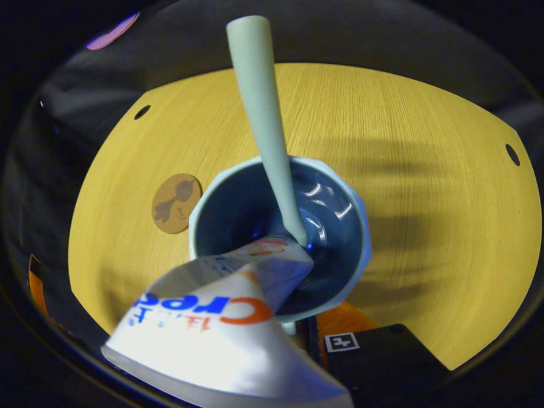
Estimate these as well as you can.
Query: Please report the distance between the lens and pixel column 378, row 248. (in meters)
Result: 0.156 m from the camera.
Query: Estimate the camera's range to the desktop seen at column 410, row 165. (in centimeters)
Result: Roughly 17.3 cm.
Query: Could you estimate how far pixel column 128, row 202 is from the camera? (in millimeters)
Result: Maybe 244 mm.
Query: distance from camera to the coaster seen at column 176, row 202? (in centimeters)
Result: Around 21.7 cm.
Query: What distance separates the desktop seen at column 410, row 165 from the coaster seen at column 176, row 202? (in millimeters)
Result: Looks like 287 mm.
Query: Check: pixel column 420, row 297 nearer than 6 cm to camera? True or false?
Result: false
